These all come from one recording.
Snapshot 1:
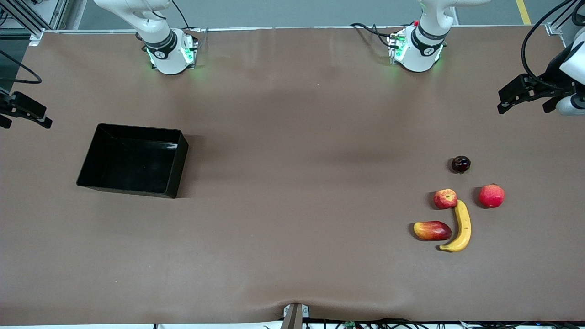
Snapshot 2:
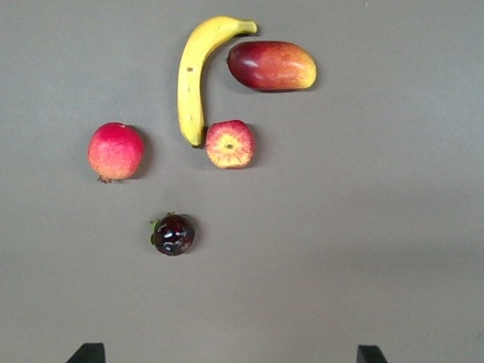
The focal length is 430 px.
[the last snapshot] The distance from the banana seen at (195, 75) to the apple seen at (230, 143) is 4 in.
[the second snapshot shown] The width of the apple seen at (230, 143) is 3 in.
